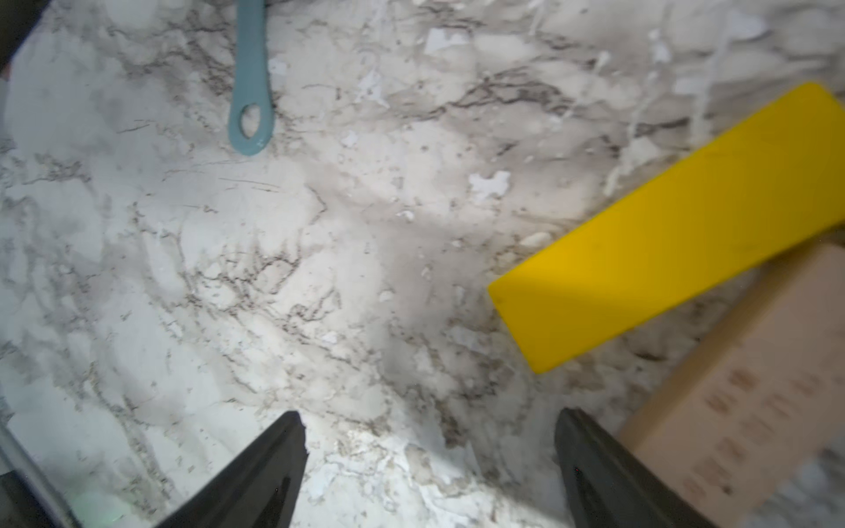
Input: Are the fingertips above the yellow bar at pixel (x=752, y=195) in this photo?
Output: No
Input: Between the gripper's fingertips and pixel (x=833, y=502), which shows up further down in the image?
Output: Pixel (x=833, y=502)
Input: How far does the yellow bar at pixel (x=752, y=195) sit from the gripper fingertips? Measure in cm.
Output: About 10.6 cm
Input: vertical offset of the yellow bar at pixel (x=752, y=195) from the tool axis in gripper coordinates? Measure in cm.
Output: 6.9 cm up
